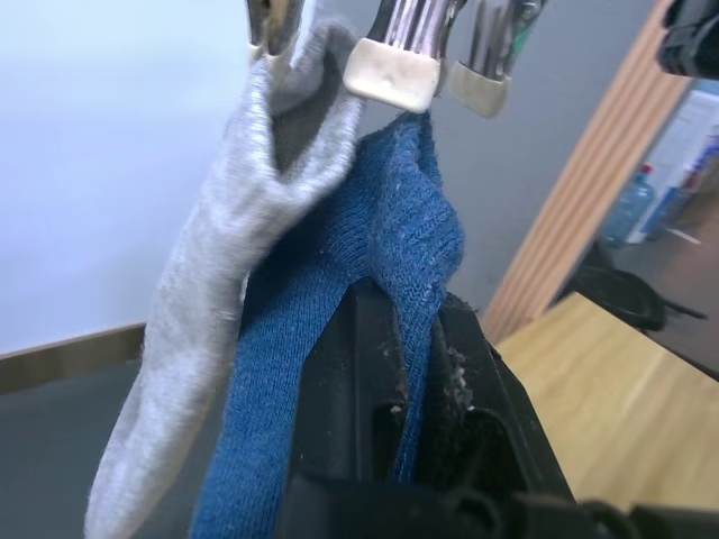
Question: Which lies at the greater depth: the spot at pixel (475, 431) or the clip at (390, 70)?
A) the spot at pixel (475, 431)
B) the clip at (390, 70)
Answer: B

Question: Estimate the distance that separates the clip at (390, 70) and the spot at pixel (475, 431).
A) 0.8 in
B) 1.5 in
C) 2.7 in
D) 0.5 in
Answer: C

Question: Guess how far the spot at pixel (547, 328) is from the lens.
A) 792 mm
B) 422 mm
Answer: B

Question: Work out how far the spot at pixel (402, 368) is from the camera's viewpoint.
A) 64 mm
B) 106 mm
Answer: A

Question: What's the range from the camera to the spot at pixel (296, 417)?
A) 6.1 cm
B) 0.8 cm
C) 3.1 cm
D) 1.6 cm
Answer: A

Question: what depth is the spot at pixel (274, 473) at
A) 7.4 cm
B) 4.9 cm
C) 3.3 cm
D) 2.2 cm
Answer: A

